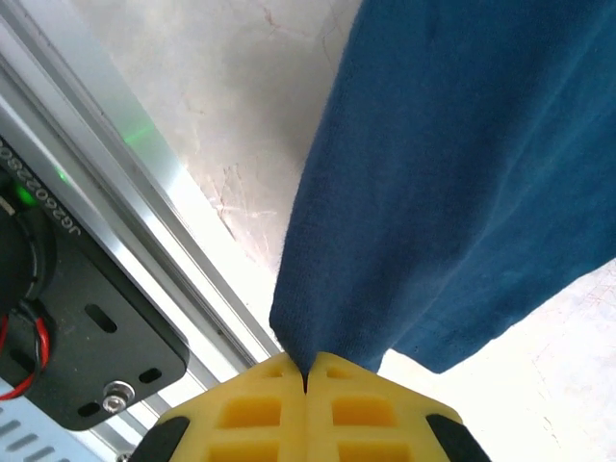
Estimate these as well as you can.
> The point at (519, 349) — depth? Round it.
Approx. 20 centimeters
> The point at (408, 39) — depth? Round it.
Approx. 13 centimeters
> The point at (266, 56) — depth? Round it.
Approx. 13 centimeters
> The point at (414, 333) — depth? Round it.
Approx. 18 centimeters
